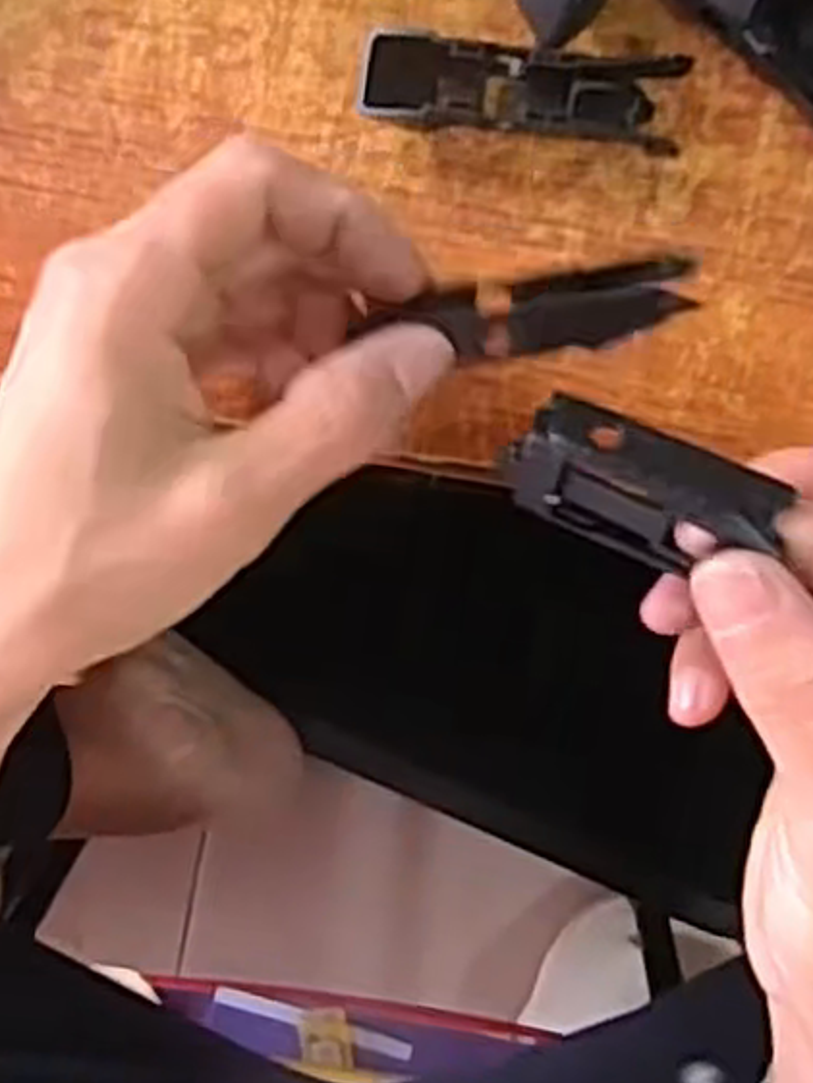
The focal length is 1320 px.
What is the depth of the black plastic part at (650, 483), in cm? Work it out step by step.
Edge pixels: (517, 441), (782, 554)
Physical size ≈ 5.1 cm
Apparent size = √((782 - 517)² + (554 - 441)²) = 288 px
Depth = focal length × physical size / apparent size = 1320 × 5.1 / 288 = 23.4 cm
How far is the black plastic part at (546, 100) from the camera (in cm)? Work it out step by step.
Edge pixels: (367, 41), (688, 75)
Physical size ≈ 7.0 cm
Apparent size = √((688 - 367)² + (75 - 41)²) = 323 px
Depth = focal length × physical size / apparent size = 1320 × 7.0 / 323 = 28.6 cm
